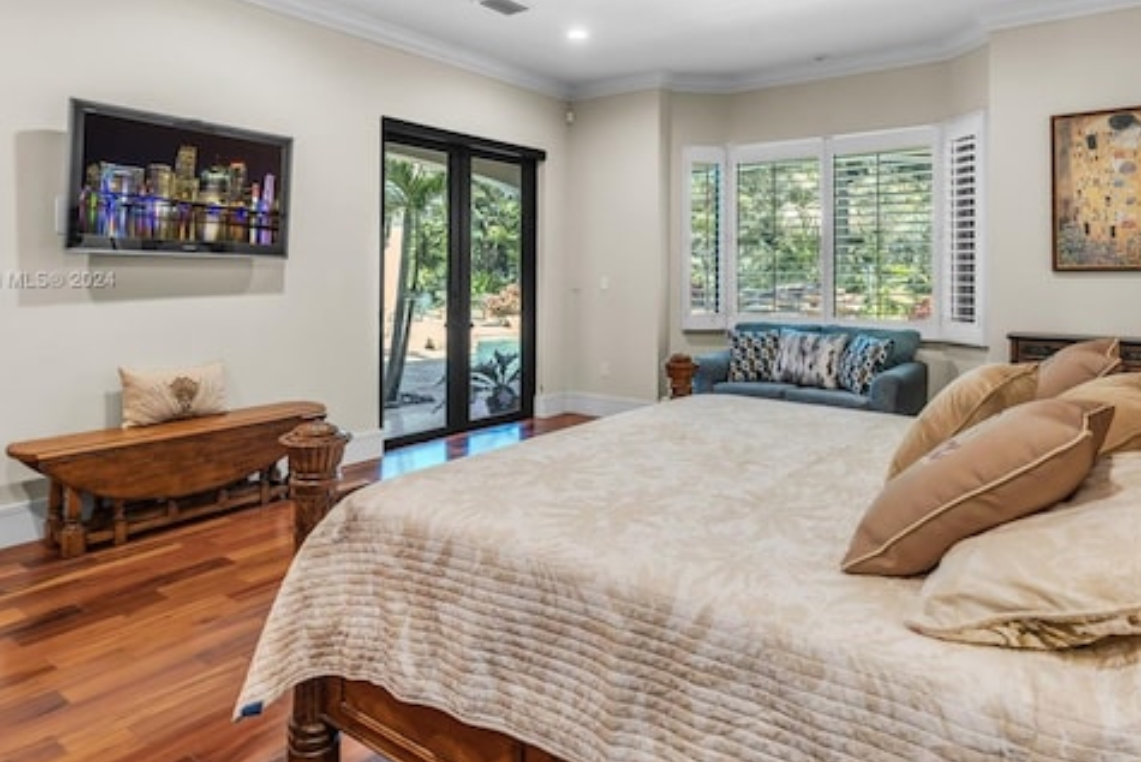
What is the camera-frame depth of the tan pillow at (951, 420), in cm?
182.2
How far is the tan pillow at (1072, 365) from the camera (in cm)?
223.0
